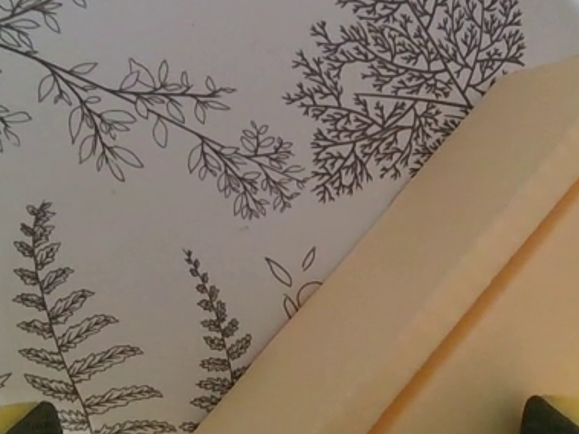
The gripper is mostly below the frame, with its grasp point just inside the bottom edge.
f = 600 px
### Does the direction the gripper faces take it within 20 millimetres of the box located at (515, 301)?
No

